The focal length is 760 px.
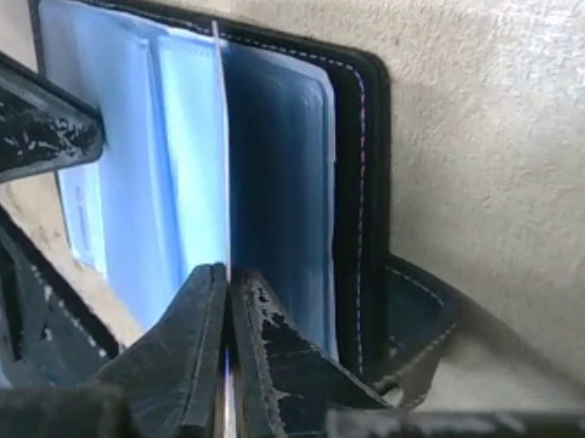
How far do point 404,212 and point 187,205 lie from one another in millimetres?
69

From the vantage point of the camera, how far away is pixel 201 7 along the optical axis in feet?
0.58

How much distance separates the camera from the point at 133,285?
24.3 centimetres

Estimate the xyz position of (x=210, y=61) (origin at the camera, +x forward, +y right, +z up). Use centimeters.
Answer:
(16.8, -1.9, 3.5)

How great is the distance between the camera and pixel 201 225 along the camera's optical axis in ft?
0.64

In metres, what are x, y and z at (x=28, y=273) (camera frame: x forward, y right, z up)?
(0.370, -0.131, -0.027)

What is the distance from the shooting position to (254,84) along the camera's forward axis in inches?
6.29

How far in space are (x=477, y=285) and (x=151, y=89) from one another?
0.10m

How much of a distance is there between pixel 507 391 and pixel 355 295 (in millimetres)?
33

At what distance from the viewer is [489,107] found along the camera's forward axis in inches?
4.91

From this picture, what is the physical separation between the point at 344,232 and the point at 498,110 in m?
0.04

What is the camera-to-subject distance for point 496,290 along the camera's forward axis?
139mm

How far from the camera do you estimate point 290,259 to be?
0.549ft

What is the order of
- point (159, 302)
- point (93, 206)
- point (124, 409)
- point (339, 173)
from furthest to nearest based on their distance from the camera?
point (93, 206), point (159, 302), point (339, 173), point (124, 409)

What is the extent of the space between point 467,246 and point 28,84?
0.13 meters

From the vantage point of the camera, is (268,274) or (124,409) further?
(268,274)

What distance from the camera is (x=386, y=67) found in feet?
0.45

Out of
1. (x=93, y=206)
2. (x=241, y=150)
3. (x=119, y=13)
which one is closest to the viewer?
(x=241, y=150)

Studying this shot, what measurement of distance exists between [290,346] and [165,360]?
0.055ft

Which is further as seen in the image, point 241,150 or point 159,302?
point 159,302

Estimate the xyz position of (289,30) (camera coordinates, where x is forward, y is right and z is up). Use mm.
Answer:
(156, -1, 39)

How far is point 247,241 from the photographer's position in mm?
179

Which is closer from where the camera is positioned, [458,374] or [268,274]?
[458,374]
